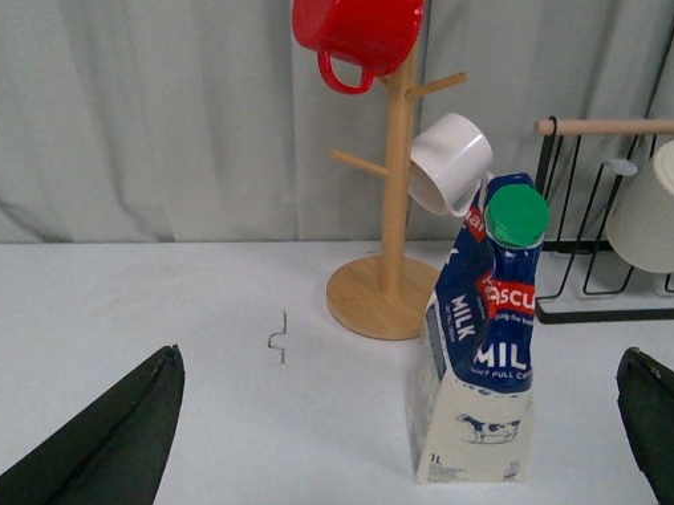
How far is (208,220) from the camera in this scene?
59.4 centimetres

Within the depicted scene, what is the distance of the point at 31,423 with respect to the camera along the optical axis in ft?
1.329

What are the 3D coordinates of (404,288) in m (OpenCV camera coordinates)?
(0.066, 0.035, 0.521)

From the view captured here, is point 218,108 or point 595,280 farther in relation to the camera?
point 595,280

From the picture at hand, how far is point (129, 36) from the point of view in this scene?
46.6 cm

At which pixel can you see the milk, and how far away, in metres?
(483, 339), 0.273 metres

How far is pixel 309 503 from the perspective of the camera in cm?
34.8

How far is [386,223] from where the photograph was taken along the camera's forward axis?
0.471 m

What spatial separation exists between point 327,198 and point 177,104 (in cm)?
17.8

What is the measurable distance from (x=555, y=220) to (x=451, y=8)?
0.259 metres

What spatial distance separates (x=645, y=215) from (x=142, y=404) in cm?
45.5

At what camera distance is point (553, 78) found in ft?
1.650

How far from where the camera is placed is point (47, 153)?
527mm

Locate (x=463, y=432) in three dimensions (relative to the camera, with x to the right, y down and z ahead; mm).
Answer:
(75, 106, 314)

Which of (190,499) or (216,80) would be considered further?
(216,80)

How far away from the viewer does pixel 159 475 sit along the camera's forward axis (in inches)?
3.61

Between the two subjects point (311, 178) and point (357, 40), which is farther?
point (311, 178)

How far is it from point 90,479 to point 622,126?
50.7 cm
